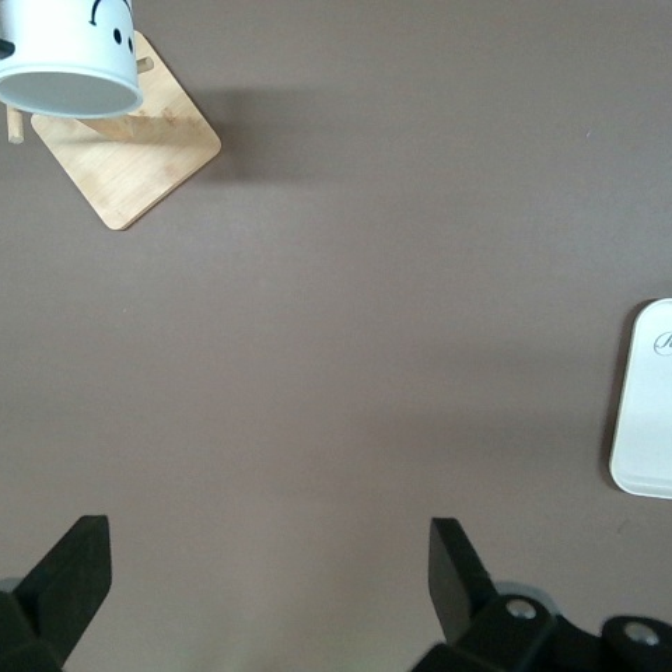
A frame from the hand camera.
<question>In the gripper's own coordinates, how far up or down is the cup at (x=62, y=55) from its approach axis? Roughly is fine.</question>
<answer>up by 22 centimeters</answer>
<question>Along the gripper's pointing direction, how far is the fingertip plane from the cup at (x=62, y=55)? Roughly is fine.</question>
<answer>18 centimeters</answer>
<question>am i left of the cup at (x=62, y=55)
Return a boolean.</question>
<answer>false</answer>
